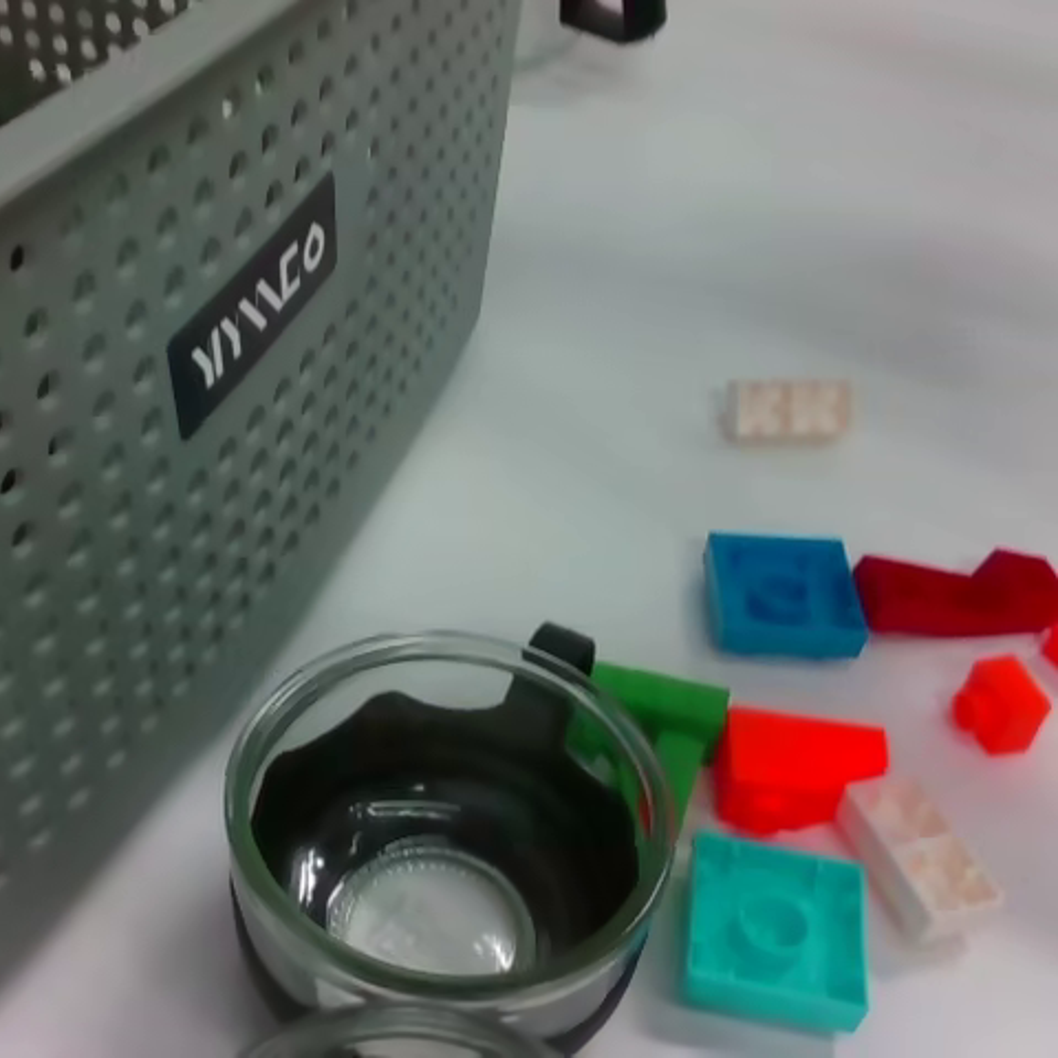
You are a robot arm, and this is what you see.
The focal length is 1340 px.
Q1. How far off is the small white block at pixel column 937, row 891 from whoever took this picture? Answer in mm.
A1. 255 mm

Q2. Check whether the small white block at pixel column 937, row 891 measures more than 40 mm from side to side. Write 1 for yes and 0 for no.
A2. 0

